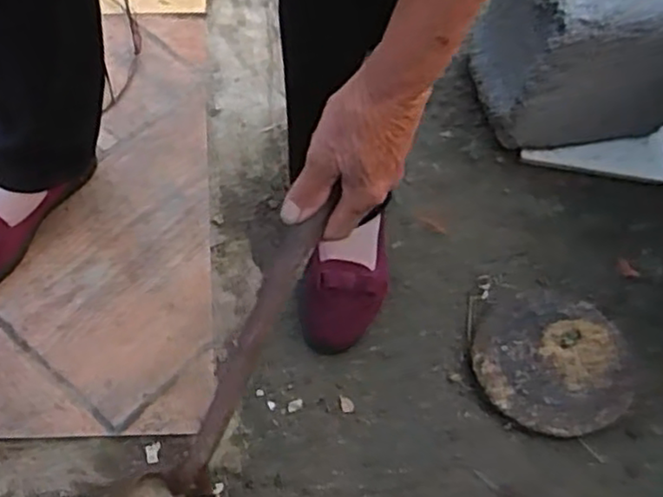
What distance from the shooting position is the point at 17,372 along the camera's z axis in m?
0.69

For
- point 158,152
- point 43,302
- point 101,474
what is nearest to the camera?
point 101,474

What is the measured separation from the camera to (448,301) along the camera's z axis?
0.85 metres

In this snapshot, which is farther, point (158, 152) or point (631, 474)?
point (158, 152)

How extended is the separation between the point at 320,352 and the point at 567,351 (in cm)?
27.2

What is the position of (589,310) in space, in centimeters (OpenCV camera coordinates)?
(28.8, 7.9, 85.0)

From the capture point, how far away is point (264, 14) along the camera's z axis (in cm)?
100.7

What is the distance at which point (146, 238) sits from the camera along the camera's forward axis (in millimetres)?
795

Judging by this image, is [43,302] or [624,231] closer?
[43,302]

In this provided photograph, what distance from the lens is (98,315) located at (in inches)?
29.00

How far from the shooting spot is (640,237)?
36.65 inches

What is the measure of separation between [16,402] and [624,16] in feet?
2.44

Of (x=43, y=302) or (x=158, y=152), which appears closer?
(x=43, y=302)

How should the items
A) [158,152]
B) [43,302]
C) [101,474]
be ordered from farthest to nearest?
[158,152] → [43,302] → [101,474]

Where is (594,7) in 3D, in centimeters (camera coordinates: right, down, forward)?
(25.4, -23.4, 79.5)

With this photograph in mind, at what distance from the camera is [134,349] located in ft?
2.38

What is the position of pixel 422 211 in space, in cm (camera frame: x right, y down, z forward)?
(10.6, -4.0, 90.6)

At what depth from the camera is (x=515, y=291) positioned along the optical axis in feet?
2.79

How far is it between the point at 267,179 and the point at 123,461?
39.7 centimetres

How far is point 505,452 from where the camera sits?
0.77 m

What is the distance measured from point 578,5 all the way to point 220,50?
0.42 metres

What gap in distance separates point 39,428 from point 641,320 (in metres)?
0.69

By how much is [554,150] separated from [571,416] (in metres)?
0.34
